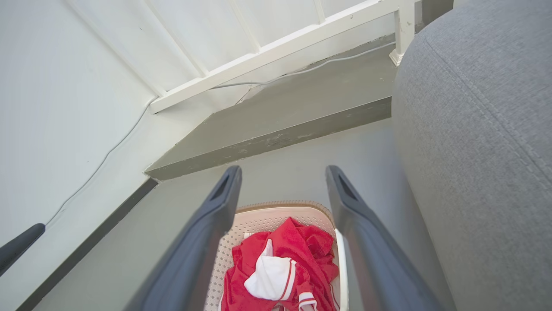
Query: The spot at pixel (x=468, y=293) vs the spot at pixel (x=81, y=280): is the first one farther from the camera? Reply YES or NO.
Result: NO
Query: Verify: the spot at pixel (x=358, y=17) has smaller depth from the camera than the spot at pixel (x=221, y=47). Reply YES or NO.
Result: YES
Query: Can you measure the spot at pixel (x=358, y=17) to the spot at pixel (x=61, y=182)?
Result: It's about 107.2 centimetres.
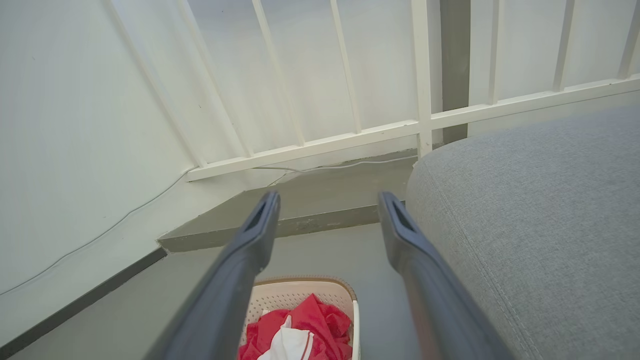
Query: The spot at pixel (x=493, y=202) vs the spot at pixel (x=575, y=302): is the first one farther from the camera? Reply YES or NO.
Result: YES
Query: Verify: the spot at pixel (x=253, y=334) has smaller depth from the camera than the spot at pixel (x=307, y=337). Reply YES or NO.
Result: NO
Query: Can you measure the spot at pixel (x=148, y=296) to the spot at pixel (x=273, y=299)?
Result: It's about 53.0 centimetres.
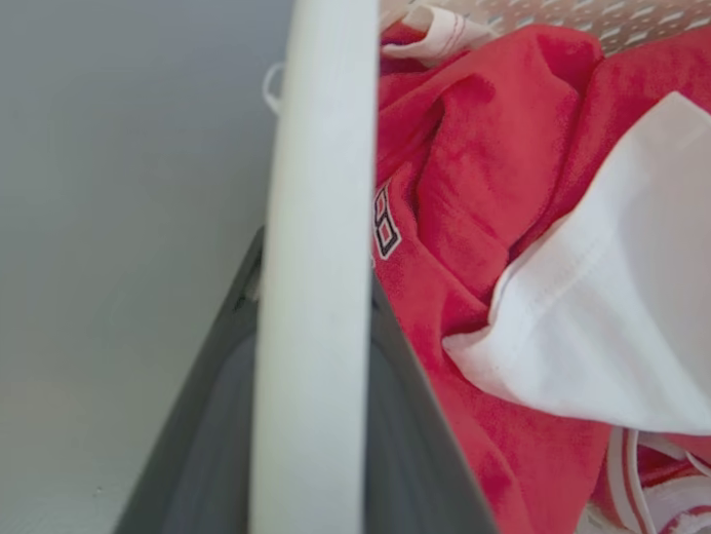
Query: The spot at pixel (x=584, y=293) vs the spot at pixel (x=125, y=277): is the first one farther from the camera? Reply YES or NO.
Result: NO
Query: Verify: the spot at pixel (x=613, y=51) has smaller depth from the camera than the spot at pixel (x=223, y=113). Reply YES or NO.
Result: YES
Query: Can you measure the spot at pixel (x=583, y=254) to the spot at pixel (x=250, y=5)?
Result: It's about 16.1 centimetres.
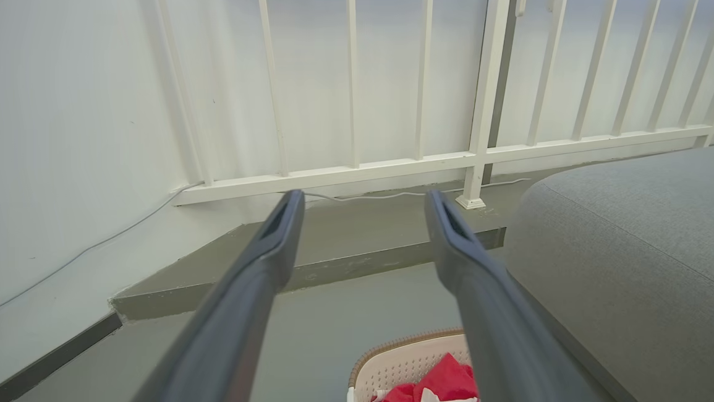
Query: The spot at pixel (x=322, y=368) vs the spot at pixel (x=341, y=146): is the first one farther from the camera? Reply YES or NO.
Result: NO
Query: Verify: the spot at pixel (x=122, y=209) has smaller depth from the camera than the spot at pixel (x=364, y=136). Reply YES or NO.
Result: YES
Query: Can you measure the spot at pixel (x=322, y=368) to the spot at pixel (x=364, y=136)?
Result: It's about 73.4 centimetres.
